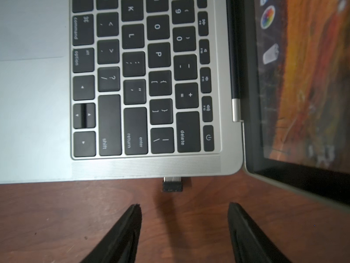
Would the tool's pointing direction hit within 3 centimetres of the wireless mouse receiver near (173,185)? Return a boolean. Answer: True
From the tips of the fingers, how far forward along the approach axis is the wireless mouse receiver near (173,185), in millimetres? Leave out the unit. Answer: 17
